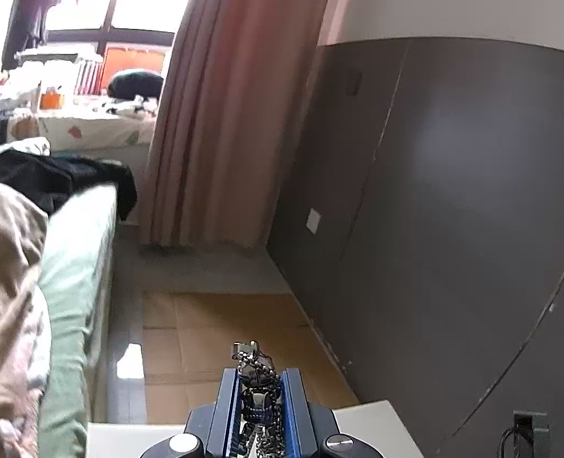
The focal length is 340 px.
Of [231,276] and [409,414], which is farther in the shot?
[231,276]

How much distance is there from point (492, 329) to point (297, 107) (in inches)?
50.57

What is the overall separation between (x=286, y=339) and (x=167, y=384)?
50.3 cm

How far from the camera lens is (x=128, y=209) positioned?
1.254 m

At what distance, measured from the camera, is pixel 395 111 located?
1.030m

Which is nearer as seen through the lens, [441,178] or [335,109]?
[441,178]

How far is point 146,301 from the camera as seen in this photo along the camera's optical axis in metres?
1.223

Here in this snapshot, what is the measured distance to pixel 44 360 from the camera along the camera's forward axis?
1.159ft

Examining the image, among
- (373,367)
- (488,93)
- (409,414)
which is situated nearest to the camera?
(488,93)

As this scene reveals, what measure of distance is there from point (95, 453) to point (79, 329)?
245 mm

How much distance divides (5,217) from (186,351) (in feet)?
2.485

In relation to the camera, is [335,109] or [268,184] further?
[268,184]

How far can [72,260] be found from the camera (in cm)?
61.1

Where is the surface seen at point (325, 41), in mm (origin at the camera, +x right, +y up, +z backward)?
(232, 965, -1514)

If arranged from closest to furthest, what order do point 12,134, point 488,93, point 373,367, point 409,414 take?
1. point 488,93
2. point 409,414
3. point 373,367
4. point 12,134

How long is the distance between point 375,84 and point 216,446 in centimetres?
127.4

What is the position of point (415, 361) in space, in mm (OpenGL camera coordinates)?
(376, -351, -824)

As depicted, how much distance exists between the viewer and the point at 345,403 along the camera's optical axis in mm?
984

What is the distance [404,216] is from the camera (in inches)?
37.81

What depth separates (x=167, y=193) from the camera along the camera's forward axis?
1.478 metres

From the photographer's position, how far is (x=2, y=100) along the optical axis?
4.532ft

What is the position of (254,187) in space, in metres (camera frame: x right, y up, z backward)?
(-0.132, 0.203, -1.639)

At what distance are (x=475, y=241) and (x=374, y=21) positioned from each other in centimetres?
99.6
